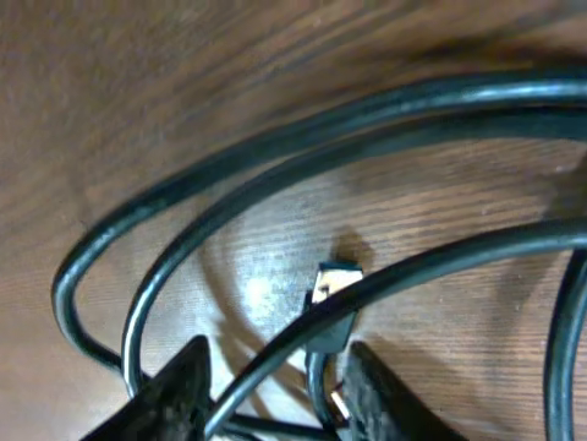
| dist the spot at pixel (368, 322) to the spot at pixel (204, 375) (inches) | 2.2 |
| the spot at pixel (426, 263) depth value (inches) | 3.3 |
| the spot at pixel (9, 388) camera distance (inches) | 11.5 |
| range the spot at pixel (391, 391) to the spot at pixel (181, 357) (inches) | 1.7 |
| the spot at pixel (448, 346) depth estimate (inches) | 4.6 |
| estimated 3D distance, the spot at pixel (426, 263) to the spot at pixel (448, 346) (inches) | 1.8 |
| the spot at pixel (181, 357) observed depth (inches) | 3.2 |
